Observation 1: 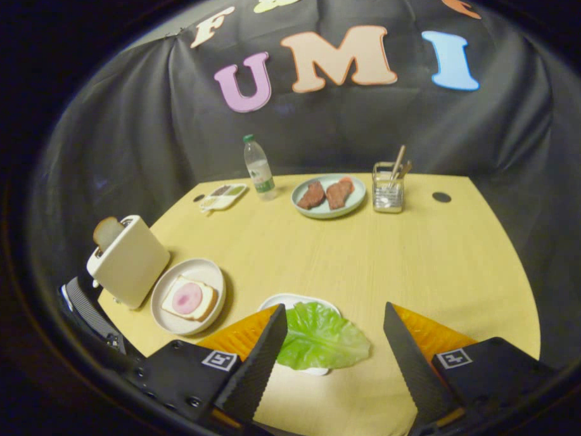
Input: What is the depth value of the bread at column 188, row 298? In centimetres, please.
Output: The depth of the bread at column 188, row 298 is 36.9 centimetres.
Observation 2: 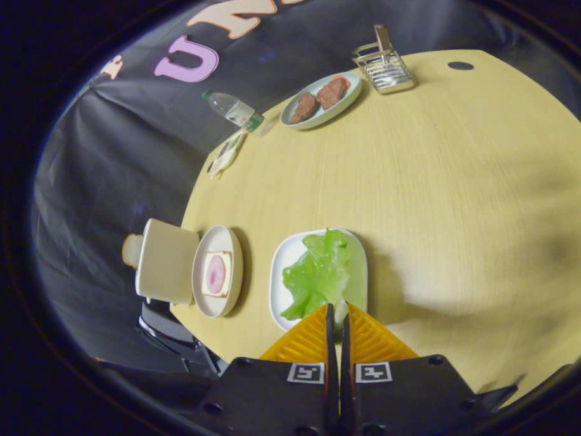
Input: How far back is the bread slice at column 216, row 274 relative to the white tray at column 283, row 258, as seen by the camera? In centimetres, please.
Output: Compared with the white tray at column 283, row 258, the bread slice at column 216, row 274 is farther from the lens by 10.8 centimetres.
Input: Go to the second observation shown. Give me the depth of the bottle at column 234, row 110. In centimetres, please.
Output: The bottle at column 234, row 110 lies at roughly 46.0 centimetres from the camera.
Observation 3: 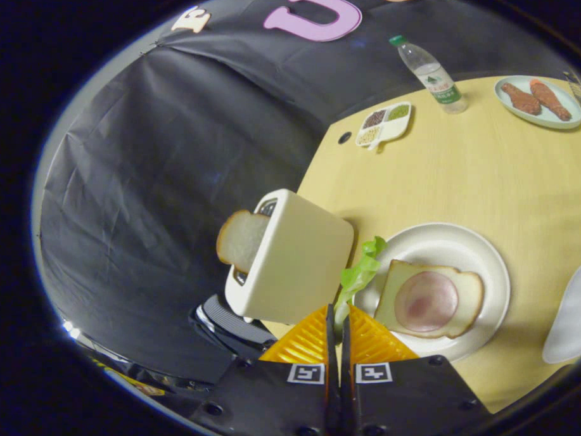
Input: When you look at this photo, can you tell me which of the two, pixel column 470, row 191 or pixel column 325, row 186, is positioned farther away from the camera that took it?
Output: Of pixel column 470, row 191 and pixel column 325, row 186, the more distant from the viewpoint is pixel column 325, row 186.
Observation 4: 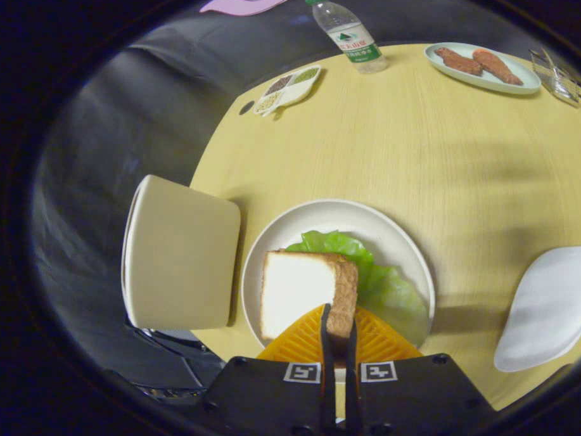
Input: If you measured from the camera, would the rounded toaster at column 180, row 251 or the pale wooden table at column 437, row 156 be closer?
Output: Between the rounded toaster at column 180, row 251 and the pale wooden table at column 437, row 156, the lens is nearest to the pale wooden table.
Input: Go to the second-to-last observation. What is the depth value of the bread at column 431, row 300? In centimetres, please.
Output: The bread at column 431, row 300 appears at a camera distance of 18.6 centimetres.
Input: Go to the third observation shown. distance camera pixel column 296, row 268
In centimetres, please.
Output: Along the camera's viewing axis, pixel column 296, row 268 is 29.8 centimetres out.
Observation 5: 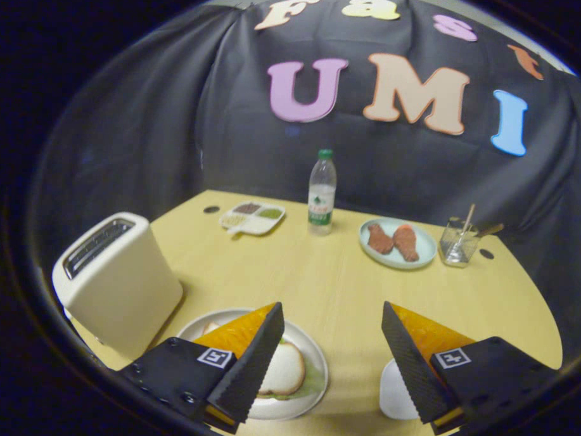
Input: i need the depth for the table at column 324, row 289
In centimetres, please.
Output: The camera is separated from the table at column 324, row 289 by 35.8 centimetres.
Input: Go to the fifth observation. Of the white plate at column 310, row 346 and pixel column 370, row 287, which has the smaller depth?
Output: Between pixel column 370, row 287 and the white plate at column 310, row 346, the nearer to the camera turns out to be the white plate at column 310, row 346.
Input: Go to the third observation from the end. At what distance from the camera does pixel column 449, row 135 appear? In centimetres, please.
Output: From the look of it, pixel column 449, row 135 is 27.7 centimetres from the camera.
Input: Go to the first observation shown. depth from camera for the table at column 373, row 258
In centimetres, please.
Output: From the lens, the table at column 373, row 258 is about 36.9 centimetres away.
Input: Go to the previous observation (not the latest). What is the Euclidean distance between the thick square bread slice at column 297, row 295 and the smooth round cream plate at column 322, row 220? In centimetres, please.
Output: Measured in 3D, the distance from the thick square bread slice at column 297, row 295 to the smooth round cream plate at column 322, row 220 is 10.1 centimetres.
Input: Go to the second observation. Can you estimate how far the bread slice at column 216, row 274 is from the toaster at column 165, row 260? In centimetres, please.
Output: The estimated distance from the bread slice at column 216, row 274 to the toaster at column 165, row 260 is 19.3 centimetres.
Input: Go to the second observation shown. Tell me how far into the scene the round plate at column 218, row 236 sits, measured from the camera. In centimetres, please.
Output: From where the picture was taken, the round plate at column 218, row 236 is about 45.2 centimetres away.
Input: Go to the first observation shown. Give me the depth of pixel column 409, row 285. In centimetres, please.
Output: Pixel column 409, row 285 lies at roughly 29.4 centimetres from the camera.
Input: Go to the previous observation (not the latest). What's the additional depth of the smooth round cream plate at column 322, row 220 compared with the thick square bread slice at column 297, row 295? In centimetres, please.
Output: The depth offset of the smooth round cream plate at column 322, row 220 relative to the thick square bread slice at column 297, row 295 is 7.1 centimetres.
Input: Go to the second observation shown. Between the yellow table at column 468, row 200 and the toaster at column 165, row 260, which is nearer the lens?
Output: Of the yellow table at column 468, row 200 and the toaster at column 165, row 260, the one nearer the lens is the yellow table.
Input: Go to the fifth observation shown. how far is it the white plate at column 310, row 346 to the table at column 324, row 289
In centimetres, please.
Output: As the crow flies, the white plate at column 310, row 346 to the table at column 324, row 289 is 14.5 centimetres.
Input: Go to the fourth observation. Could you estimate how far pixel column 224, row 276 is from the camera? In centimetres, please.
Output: From the lens, pixel column 224, row 276 is about 29.1 centimetres away.
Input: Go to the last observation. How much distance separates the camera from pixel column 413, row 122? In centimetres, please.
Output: Pixel column 413, row 122 is at a depth of 53.0 centimetres.
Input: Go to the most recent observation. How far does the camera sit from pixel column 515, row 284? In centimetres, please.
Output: Pixel column 515, row 284 is at a depth of 27.8 centimetres.
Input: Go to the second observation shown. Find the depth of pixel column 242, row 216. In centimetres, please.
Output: The range from the camera to pixel column 242, row 216 is 43.5 centimetres.
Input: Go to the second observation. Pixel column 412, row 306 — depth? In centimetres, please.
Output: From the look of it, pixel column 412, row 306 is 15.9 centimetres from the camera.
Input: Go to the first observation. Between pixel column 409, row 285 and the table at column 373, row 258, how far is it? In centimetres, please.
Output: The table at column 373, row 258 and pixel column 409, row 285 sit about 9.6 centimetres from each other.
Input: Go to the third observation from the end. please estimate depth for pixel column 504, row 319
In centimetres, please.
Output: Measured from the camera, pixel column 504, row 319 is 10.6 centimetres away.
